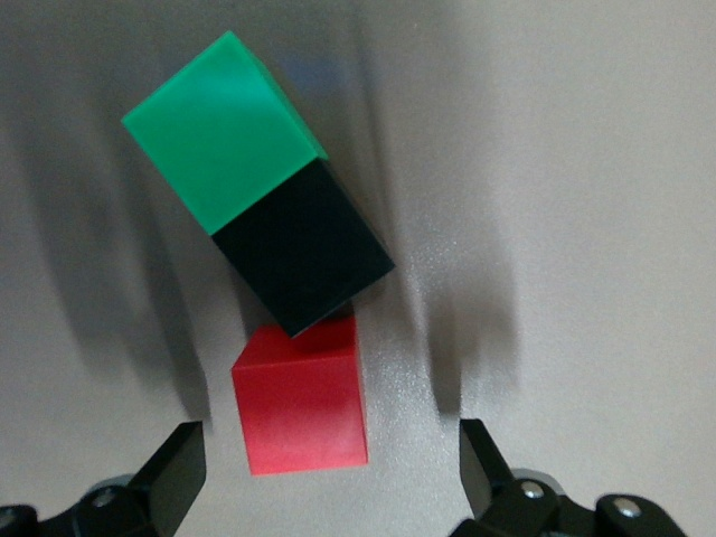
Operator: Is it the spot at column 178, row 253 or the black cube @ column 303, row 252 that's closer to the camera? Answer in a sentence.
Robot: The black cube @ column 303, row 252 is in front.
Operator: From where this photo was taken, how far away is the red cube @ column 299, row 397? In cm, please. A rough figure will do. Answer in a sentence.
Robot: The camera is 12 cm from the red cube @ column 299, row 397.
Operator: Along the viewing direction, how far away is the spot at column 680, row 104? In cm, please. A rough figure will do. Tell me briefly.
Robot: About 14 cm from the camera.
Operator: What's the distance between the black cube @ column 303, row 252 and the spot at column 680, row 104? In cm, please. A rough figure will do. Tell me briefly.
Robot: roughly 13 cm
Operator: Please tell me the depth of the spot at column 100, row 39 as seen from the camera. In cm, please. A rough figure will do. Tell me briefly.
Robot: Close to 13 cm.
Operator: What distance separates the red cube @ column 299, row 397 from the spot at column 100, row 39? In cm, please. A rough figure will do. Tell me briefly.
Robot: Around 12 cm, point to point.
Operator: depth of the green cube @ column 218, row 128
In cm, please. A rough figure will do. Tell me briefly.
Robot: Estimated at 10 cm.
